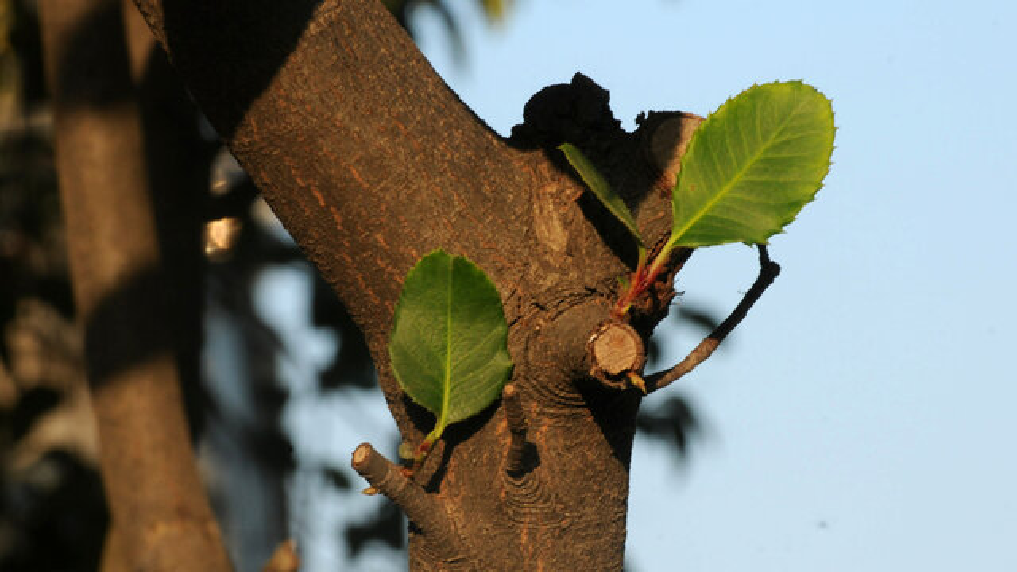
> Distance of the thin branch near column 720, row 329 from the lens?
431 millimeters.
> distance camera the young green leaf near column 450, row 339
394 millimeters.
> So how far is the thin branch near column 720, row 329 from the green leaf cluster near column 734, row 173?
46 millimeters.
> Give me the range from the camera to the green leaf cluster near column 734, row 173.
411 millimeters.
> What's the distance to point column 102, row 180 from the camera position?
562 millimeters.
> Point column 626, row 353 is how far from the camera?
397 millimeters.
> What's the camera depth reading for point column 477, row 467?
408 millimeters.
